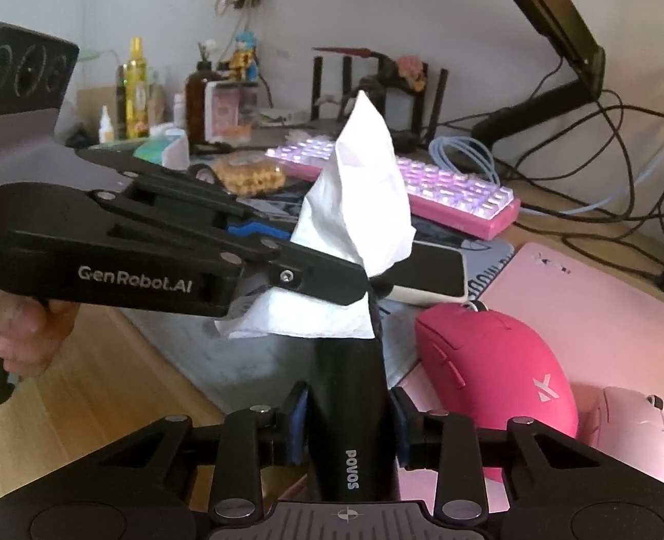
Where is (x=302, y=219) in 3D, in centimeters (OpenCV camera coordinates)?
(-1.3, -2.2, 16.5)

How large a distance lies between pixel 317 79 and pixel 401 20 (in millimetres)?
212

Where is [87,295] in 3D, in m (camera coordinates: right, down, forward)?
(-0.068, 0.006, 0.091)

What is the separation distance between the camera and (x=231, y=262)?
11.2cm

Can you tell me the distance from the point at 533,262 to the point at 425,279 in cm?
13.6

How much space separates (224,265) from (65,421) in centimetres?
13.2

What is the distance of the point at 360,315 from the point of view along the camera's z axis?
6.60 inches

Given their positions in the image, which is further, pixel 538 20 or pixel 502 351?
pixel 538 20

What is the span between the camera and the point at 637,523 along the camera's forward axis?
0.116 feet

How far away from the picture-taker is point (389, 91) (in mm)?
709

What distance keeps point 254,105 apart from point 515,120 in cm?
48.0

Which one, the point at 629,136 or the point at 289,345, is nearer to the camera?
the point at 289,345

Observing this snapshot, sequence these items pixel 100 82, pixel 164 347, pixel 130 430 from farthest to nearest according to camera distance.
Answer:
pixel 100 82 > pixel 164 347 > pixel 130 430

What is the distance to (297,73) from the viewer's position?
842mm

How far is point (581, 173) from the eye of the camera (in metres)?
0.519

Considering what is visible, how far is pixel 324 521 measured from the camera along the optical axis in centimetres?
4.9

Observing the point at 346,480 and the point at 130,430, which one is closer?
the point at 346,480

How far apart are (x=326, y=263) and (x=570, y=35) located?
0.509 metres

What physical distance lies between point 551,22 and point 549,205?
0.268 meters

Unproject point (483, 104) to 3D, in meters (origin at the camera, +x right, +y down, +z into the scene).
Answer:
(0.259, -0.295, 0.596)

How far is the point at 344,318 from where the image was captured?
167mm

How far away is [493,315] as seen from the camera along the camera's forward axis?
17.8cm

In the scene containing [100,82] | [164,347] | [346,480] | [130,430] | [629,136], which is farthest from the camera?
[100,82]
